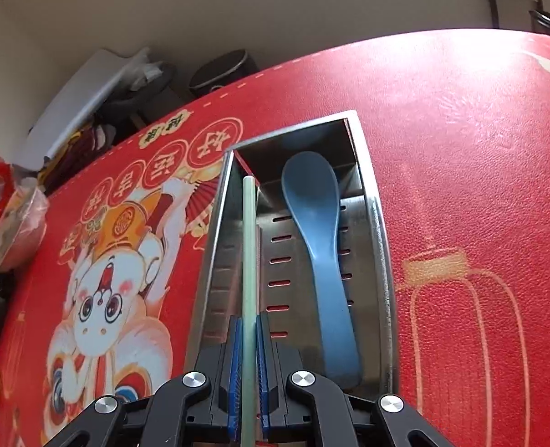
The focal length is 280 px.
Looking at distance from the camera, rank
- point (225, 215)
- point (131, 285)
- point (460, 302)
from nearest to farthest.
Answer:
point (460, 302) < point (225, 215) < point (131, 285)

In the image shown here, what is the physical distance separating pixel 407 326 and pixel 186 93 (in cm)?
118.7

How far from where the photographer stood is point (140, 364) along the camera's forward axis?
0.569ft

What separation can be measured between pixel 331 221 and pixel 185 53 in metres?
1.086

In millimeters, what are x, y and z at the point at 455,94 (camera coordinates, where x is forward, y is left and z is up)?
(200, -168, 123)

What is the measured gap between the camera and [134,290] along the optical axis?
22.0 centimetres

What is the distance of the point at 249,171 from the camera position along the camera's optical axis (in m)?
0.207

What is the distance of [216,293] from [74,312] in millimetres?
221

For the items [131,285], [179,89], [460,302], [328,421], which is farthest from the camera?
[179,89]

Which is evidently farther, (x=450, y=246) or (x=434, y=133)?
(x=434, y=133)

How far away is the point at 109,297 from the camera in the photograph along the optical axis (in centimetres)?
22.9

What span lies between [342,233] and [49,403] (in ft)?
1.125

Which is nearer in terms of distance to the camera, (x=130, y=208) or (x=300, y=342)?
(x=300, y=342)

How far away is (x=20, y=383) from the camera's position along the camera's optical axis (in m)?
0.224

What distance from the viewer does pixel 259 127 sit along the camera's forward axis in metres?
0.275

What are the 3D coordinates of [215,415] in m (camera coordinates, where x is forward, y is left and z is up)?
(0.061, 0.015, -0.050)

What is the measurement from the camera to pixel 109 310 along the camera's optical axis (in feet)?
0.720

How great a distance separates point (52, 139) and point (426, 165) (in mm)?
1002

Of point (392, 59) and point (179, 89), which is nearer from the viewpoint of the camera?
point (392, 59)

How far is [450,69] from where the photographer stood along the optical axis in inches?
8.73

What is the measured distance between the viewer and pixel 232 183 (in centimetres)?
18.6

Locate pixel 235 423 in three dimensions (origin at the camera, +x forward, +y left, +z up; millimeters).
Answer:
(60, 10, -53)

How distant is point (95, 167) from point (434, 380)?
1.879ft
